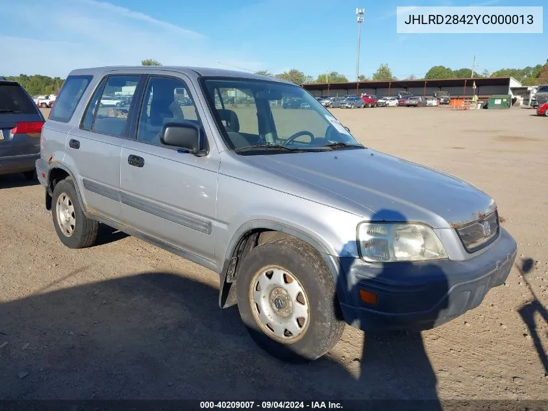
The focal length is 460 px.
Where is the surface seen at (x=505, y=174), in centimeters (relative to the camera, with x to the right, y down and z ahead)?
(501, -67, 999)

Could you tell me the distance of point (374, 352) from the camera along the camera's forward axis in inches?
129

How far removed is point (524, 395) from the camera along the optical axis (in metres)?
2.83

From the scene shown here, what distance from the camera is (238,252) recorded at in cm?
330

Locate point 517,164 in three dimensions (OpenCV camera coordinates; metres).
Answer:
(5.99, -1.00, 11.34)

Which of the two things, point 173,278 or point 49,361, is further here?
point 173,278

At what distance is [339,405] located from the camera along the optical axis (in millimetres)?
2711

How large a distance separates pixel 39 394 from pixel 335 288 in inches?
73.6

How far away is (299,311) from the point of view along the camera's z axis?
2967 mm

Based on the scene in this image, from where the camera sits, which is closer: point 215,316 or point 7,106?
point 215,316

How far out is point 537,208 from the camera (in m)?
7.05

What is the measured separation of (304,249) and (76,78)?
12.1ft

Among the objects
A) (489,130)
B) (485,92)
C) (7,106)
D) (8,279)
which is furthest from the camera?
(485,92)

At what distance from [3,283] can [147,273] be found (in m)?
1.28

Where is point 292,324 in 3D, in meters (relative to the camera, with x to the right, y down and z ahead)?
(0.12, 0.78, 3.03)

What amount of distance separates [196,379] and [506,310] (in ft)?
8.83

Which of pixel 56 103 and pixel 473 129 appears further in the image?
pixel 473 129

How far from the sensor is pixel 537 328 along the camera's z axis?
3.64m

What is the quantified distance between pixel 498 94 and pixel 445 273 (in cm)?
7094

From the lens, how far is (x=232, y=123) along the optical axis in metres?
3.70

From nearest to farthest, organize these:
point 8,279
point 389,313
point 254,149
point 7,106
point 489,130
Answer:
1. point 389,313
2. point 254,149
3. point 8,279
4. point 7,106
5. point 489,130

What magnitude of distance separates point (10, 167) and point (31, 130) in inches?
27.7

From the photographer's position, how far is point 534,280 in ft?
14.8
